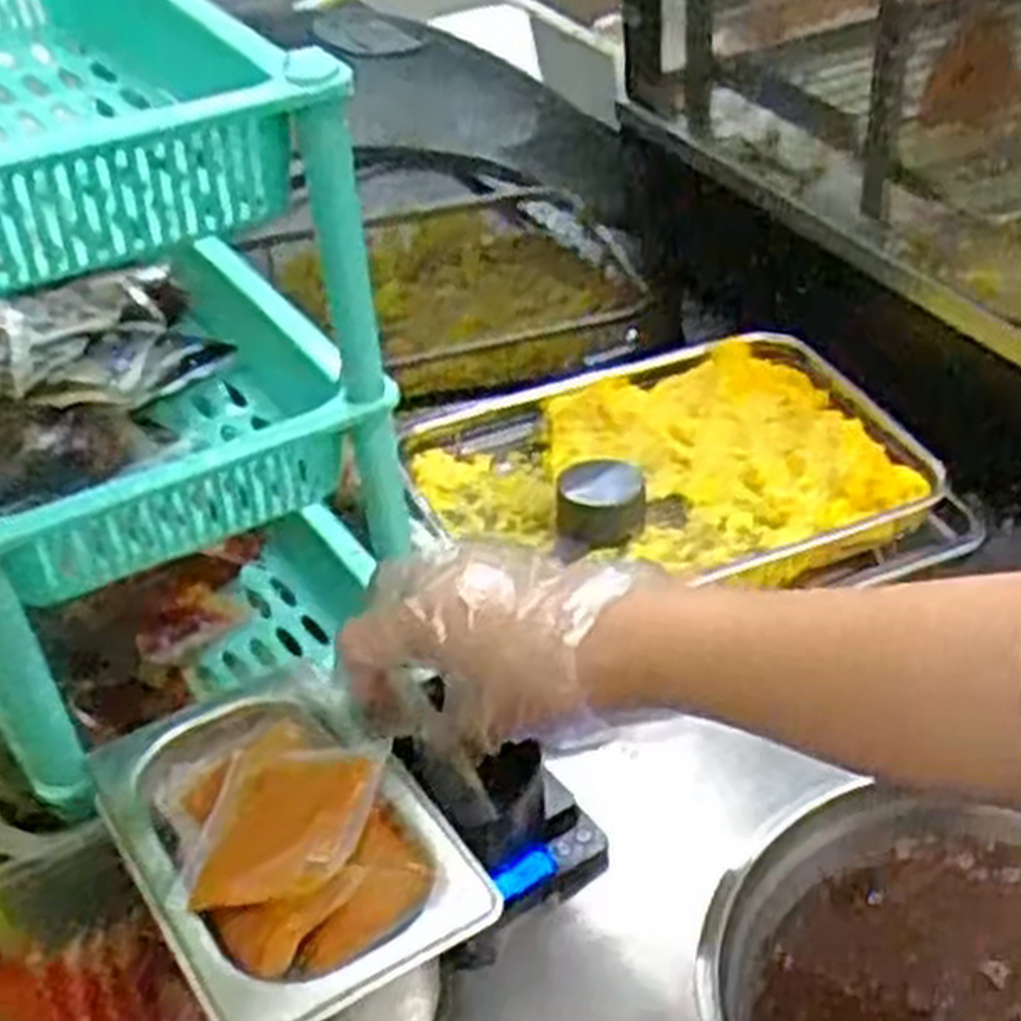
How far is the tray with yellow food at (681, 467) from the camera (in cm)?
84.2
